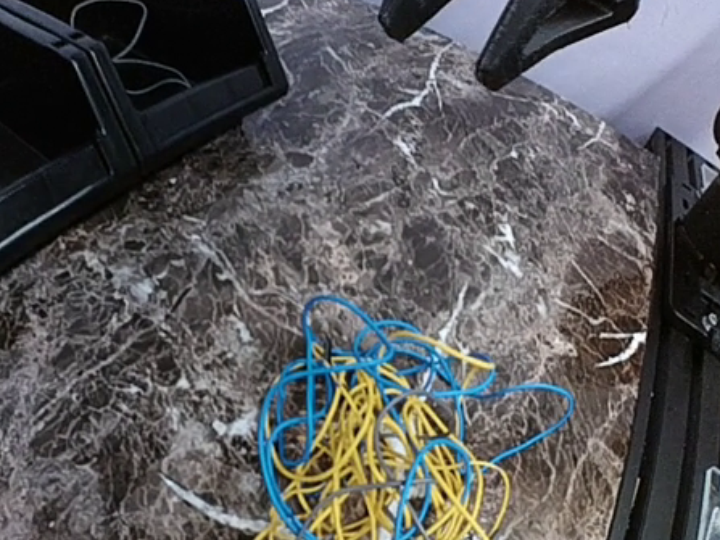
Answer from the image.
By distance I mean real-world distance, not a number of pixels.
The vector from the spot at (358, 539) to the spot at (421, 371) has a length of 8.7 cm.
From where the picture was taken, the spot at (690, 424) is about 28.1 cm away.
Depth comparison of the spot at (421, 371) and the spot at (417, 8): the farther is the spot at (421, 371).
